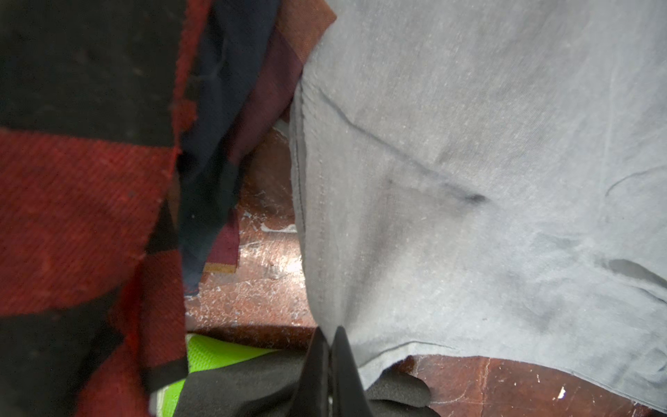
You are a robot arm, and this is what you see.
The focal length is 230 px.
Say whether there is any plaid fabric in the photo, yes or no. Yes, there is.
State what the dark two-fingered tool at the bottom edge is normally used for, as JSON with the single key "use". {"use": "gripping and picking up objects"}
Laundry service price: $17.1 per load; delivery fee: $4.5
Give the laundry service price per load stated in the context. $17.1 per load
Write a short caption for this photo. Gripper pinching pale grey cloth
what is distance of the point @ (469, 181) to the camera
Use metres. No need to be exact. About 0.12 metres.
